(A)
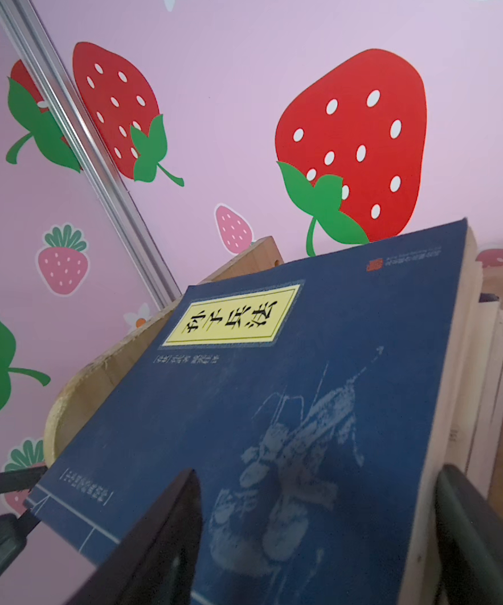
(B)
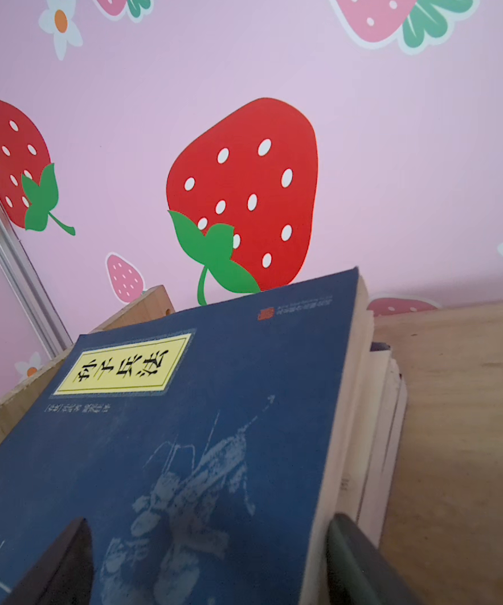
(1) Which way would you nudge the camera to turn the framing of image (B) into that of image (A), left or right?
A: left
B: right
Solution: A
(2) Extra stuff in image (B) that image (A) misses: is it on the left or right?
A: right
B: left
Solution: A
